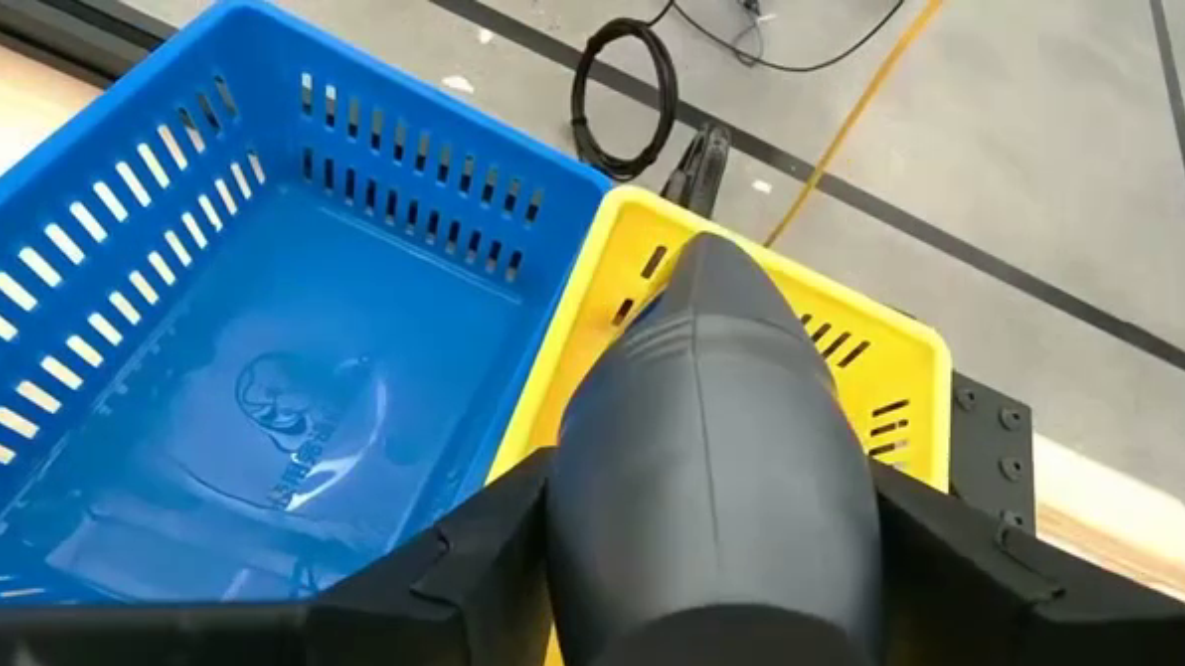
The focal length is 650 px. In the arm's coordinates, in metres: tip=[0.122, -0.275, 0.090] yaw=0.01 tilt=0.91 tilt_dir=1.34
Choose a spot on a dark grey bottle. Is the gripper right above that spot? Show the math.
Dark grey bottle: at (714, 468)
Where the gripper would land: (690, 472)
Error right in the image ≈ -0.011 m, ignoring height (the point only appears right of the landing spot because of the viewpoint)
Error up in the image ≈ -0.013 m
Image right, in the arm's axes = (cos(yaw), sin(yaw)) = (cos(0.01), sin(0.01)) = (1.000, 0.010)
Image up, in the arm's axes = (-sin(yaw), cos(yaw)) = (-0.010, 1.000)
Move = error right * image right + error up * image up = -0.011 * (1.000, 0.010) + (-0.013) * (-0.010, 1.000) = (-0.011, -0.013) m
New position = tip + move = (0.122, -0.275) + (-0.011, -0.013) = (0.111, -0.288) m
Length of the move = sqrt((-0.011)^2 + (-0.013)^2) = 0.017 m
Lined up (within 0.02 m)? 0.017 < 0.02, so yes
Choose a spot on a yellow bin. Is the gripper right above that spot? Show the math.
Yellow bin: at (893, 388)
Where the gripper would land: (690, 472)
Error right in the image ≈ 0.091 m
Error up in the image ≈ 0.053 m
Image right, in the arm's axes = (cos(yaw), sin(yaw)) = (cos(0.01), sin(0.01)) = (1.000, 0.010)
Image up, in the arm's axes = (-sin(yaw), cos(yaw)) = (-0.010, 1.000)
Move = error right * image right + error up * image up = 0.091 * (1.000, 0.010) + 0.053 * (-0.010, 1.000) = (0.090, 0.054) m
New position = tip + move = (0.122, -0.275) + (0.090, 0.054) = (0.212, -0.221) m
Length of the move = sqrt(0.090^2 + 0.054^2) = 0.105 m
Lined up (within 0.02 m)? 0.105 >= 0.02, so no
